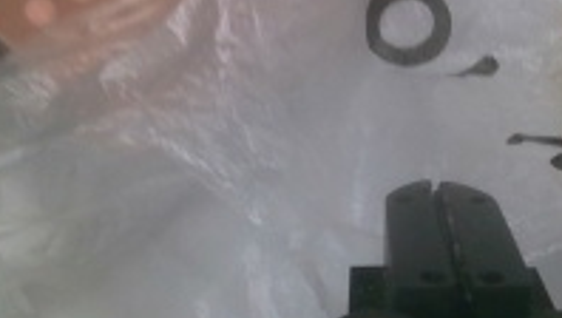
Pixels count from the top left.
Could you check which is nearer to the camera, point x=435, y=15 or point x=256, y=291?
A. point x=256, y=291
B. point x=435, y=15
A. point x=256, y=291
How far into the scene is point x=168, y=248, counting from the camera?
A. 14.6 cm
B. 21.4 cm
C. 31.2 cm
B. 21.4 cm
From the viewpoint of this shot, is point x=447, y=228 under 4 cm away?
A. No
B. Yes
A. No
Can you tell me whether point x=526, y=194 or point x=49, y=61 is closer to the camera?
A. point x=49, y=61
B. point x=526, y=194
B. point x=526, y=194
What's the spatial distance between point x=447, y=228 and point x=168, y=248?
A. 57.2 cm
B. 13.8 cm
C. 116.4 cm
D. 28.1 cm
B. 13.8 cm
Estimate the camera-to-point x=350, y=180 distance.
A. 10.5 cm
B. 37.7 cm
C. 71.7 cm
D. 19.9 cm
D. 19.9 cm
